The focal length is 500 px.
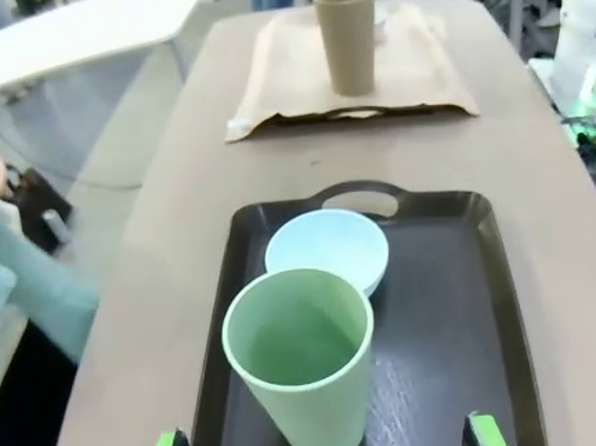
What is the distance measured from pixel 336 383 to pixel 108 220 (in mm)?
1986

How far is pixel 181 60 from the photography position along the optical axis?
4.832 feet

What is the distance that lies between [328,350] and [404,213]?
0.784 feet

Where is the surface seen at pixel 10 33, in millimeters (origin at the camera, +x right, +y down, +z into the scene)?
(-1024, -707, 1523)

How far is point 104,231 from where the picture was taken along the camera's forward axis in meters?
2.01

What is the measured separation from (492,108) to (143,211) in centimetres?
51.3

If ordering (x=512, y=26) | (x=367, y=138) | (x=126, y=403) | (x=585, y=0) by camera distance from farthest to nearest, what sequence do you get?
(x=512, y=26) > (x=585, y=0) > (x=367, y=138) > (x=126, y=403)

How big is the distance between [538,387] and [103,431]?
389mm

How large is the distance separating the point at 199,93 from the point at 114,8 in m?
0.82

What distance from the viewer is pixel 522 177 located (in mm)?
583

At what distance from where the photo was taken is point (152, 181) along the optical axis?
670 mm

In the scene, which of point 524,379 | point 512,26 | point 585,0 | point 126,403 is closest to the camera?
point 524,379

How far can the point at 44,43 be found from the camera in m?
1.32

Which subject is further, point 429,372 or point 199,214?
point 199,214

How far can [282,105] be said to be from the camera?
0.73m

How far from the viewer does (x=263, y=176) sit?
2.112ft

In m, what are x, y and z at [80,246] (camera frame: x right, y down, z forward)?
(-0.897, 0.083, 1.952)

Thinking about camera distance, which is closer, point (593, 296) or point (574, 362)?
point (574, 362)

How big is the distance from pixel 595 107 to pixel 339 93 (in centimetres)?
56.1

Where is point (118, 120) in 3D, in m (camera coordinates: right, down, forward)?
(-1.004, -0.590, 2.679)

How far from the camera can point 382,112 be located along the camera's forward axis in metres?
0.70

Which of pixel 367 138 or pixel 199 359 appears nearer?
pixel 199 359

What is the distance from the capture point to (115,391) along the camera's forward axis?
0.45 metres
